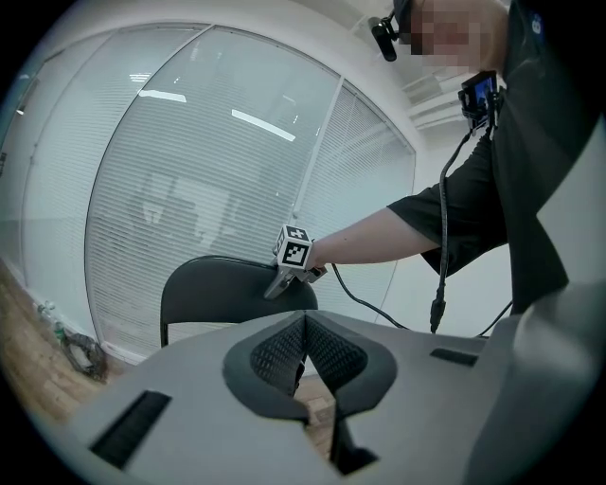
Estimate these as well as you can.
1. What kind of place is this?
An indoor room, likely an office, with a wood-look floor
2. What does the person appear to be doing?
The person seems to be gripping or moving a black chair with a hand-held device.
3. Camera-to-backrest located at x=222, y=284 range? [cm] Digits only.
31.9
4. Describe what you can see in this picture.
A person in a dark short-sleeved top reaches out to a black chair, holding a device with a black-and-white patterned cube on it. Behind them is a curved-looking glass wall with closed blinds. The dark, textured jaws of a gripper show in the foreground.
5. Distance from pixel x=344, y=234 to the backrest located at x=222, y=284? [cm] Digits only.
31.9
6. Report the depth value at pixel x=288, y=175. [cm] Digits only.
73.7
